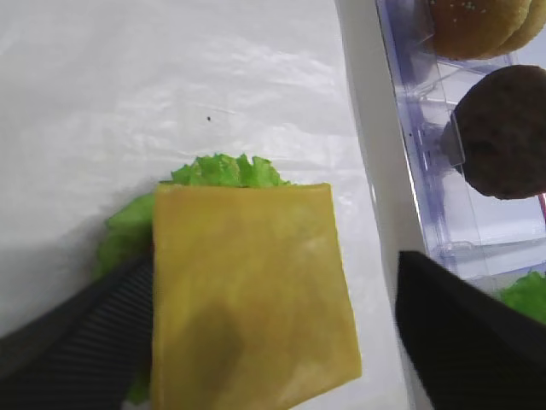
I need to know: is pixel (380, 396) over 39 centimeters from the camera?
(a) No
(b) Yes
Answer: a
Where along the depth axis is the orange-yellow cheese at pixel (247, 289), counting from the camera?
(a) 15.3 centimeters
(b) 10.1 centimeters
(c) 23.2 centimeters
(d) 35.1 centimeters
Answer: a
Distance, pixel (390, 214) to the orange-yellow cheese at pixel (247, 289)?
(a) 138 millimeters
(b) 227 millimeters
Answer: a
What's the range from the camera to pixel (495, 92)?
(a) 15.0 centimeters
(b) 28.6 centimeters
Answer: b
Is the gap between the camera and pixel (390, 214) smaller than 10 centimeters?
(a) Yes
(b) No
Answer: b
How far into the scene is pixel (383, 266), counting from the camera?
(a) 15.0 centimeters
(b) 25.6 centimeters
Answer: b
